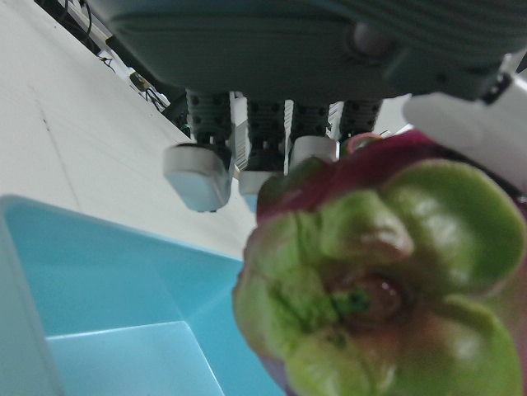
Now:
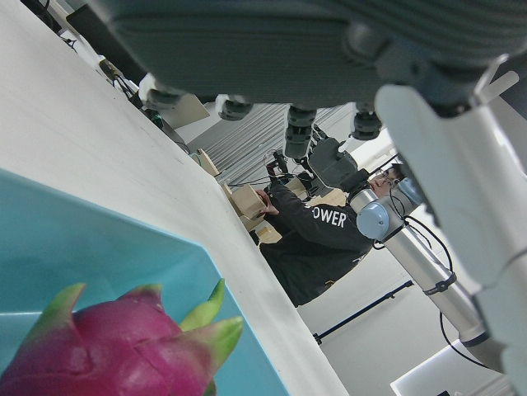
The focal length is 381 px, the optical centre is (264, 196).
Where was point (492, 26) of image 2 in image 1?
on the gripper
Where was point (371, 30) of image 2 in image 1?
on the gripper
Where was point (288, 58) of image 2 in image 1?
on the gripper
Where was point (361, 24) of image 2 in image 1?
on the gripper
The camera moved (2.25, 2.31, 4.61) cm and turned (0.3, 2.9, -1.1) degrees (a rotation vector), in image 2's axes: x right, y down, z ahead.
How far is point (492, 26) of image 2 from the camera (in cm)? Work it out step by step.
Same point in image 1: it moves with the camera, so can't triangulate
Depth ≈ 6.5 cm
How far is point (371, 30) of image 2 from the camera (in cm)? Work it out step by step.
Same point in image 1: it moves with the camera, so can't triangulate
Depth ≈ 7.2 cm
